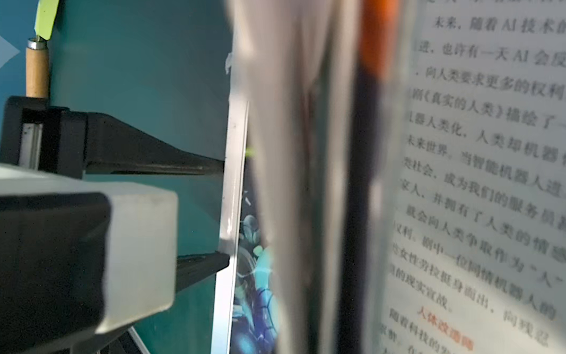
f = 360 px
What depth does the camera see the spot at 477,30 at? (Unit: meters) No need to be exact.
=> 0.11m
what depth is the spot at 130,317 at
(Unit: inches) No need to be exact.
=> 4in
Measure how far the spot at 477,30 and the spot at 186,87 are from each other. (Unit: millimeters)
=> 184mm
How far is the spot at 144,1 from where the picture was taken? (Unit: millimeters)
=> 269mm
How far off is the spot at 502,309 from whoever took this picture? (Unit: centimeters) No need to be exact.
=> 12cm
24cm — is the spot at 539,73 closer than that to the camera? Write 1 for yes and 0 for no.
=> 1
